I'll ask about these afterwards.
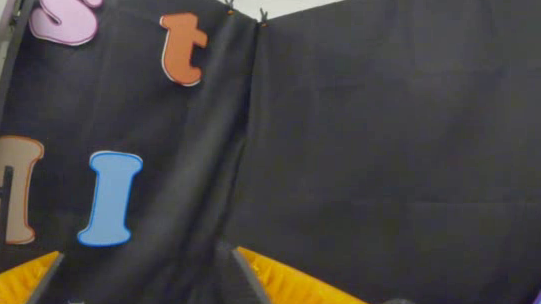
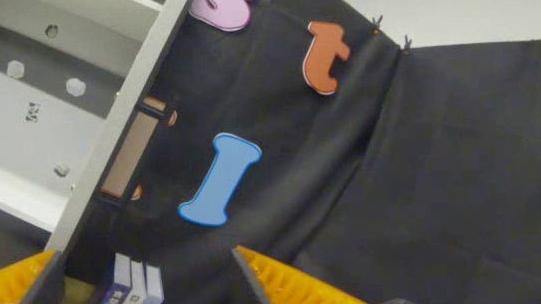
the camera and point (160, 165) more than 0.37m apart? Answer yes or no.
yes
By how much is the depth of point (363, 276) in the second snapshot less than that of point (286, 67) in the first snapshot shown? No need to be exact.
0.18m
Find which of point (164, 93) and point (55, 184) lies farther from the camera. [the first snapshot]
point (164, 93)
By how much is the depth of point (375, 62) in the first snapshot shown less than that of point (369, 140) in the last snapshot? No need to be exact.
0.22m
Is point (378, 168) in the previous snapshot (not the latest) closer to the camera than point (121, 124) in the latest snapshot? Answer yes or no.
no
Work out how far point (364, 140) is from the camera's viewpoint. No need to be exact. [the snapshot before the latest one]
around 0.91m
